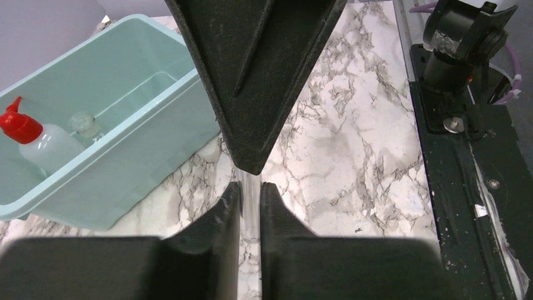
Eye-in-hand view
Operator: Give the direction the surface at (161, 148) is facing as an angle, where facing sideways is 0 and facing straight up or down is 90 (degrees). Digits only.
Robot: 9
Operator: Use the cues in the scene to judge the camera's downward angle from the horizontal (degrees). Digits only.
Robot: 55
